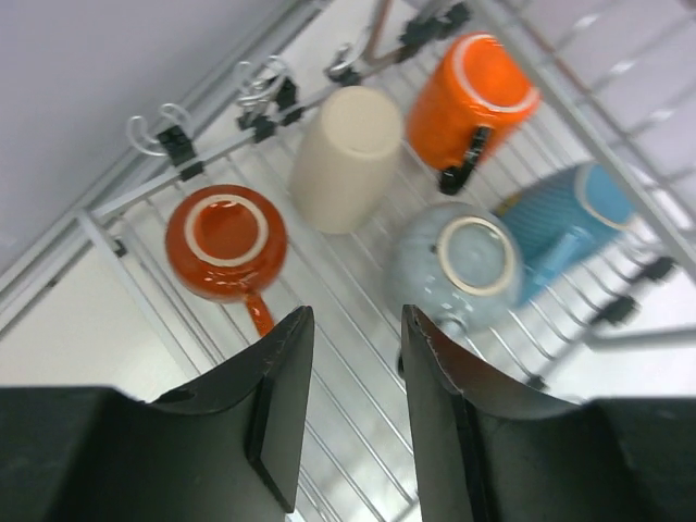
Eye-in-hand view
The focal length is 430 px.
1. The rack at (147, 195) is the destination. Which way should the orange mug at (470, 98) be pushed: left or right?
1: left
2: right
1
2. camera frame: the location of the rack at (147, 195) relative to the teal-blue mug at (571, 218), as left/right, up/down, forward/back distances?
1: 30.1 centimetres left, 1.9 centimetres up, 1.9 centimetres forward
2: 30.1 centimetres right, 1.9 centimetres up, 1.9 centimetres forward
1
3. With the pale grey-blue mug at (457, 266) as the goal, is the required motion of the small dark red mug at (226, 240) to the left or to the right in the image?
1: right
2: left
1
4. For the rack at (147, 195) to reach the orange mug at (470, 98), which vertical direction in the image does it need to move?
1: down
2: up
2
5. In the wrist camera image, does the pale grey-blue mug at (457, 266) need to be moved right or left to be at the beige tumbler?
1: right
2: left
2
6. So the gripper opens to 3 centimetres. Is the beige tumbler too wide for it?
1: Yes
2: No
1
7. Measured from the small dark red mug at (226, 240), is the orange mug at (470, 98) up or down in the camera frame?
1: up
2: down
1
